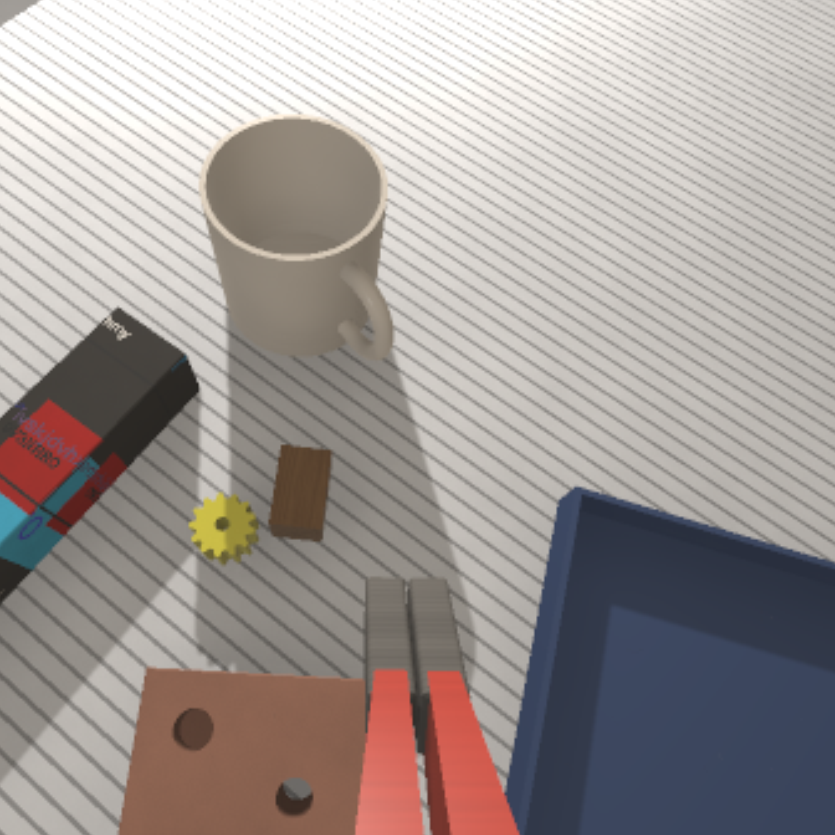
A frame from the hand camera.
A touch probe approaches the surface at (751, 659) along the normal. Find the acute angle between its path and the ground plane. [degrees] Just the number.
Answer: 90
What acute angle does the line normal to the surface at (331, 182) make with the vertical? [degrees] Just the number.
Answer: 90
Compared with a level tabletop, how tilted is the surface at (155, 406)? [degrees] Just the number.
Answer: 89
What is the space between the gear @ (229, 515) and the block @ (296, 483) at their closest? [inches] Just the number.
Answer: 0.3
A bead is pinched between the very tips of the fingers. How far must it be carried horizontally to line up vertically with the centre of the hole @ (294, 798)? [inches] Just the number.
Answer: 2.4
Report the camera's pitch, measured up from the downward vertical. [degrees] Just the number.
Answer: 26
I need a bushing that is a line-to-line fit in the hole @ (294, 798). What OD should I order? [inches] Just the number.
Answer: 0.6
